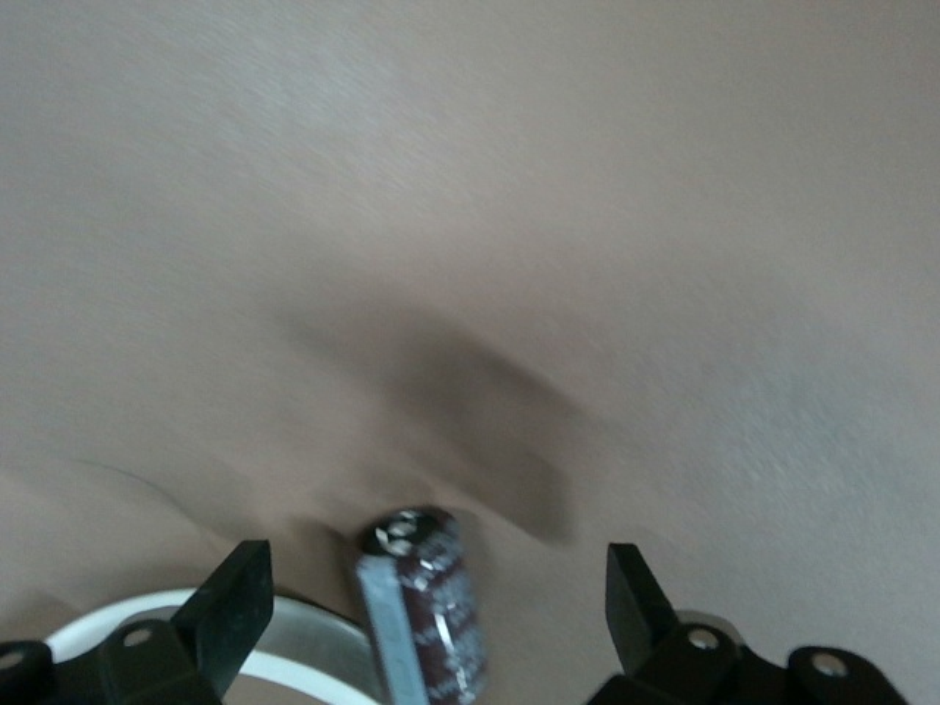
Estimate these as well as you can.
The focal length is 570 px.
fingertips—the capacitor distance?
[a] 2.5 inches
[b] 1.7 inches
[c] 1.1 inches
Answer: c
